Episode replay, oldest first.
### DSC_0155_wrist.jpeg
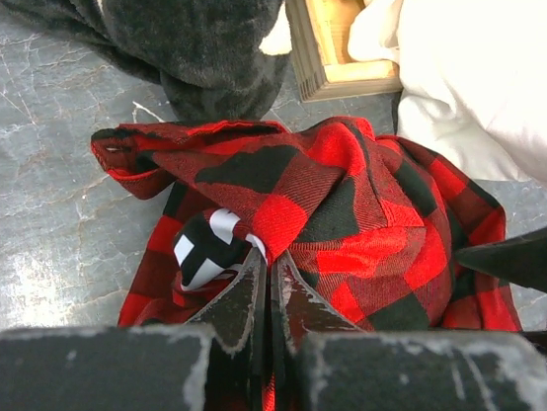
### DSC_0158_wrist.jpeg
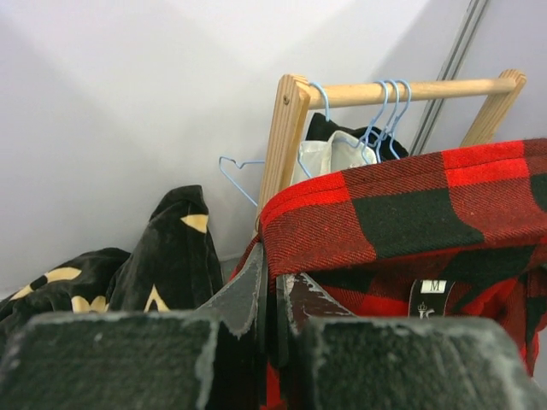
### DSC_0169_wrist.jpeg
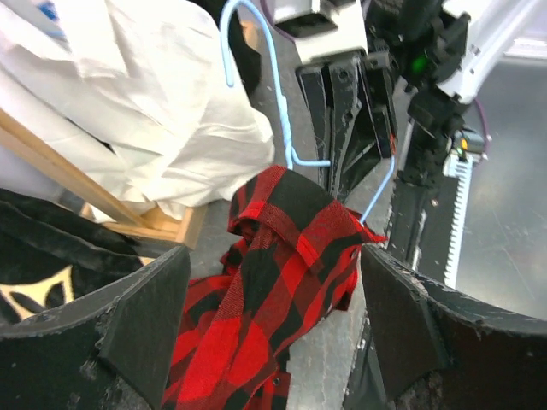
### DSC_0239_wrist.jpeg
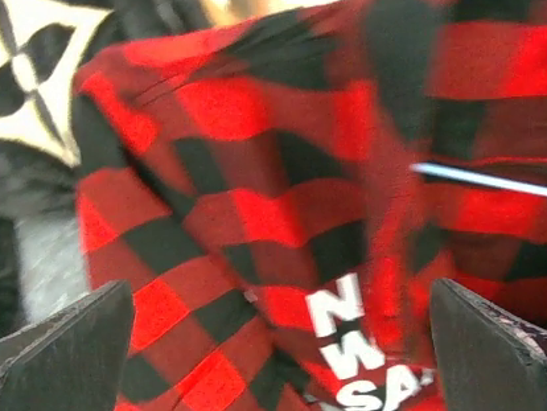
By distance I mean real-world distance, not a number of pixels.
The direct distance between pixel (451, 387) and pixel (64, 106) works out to 0.347 meters.
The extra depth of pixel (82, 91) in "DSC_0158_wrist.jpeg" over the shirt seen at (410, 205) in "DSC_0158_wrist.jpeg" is 0.447 meters.
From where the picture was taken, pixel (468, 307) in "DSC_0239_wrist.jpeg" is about 0.117 meters away.
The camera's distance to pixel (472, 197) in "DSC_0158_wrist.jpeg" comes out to 0.123 meters.
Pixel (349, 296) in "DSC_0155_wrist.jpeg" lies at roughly 0.170 meters from the camera.
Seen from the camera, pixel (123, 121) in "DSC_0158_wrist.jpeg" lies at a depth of 0.622 meters.
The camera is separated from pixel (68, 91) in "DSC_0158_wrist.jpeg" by 0.559 meters.
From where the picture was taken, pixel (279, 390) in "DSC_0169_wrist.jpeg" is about 0.517 meters away.
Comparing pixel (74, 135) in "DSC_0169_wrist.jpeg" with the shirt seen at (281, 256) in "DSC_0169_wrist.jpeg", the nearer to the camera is the shirt seen at (281, 256) in "DSC_0169_wrist.jpeg".
